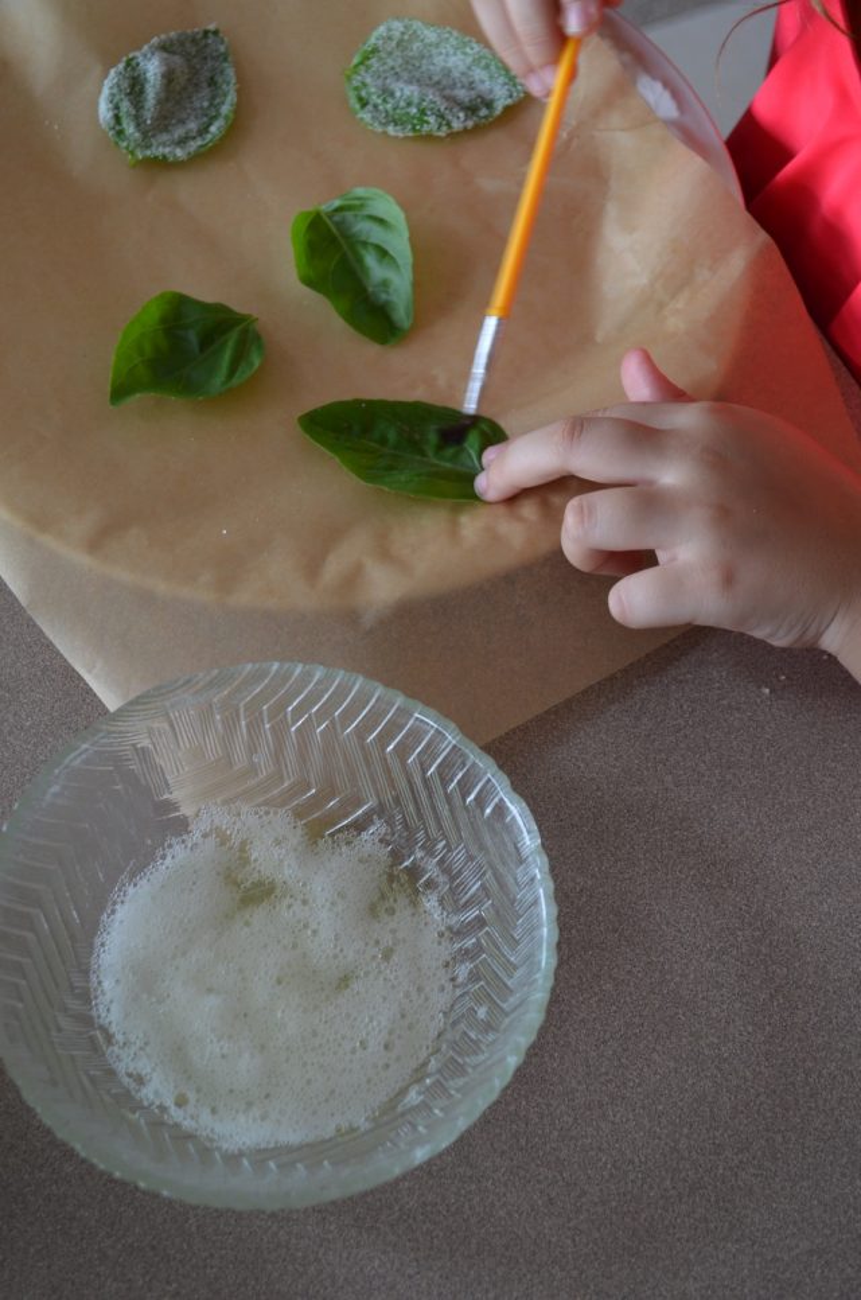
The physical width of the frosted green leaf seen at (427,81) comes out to 1.2 in.
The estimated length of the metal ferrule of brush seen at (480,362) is 1.0 in.
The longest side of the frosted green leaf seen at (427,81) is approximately 1.9 in.
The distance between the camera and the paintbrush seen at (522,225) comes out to 16.4 in.
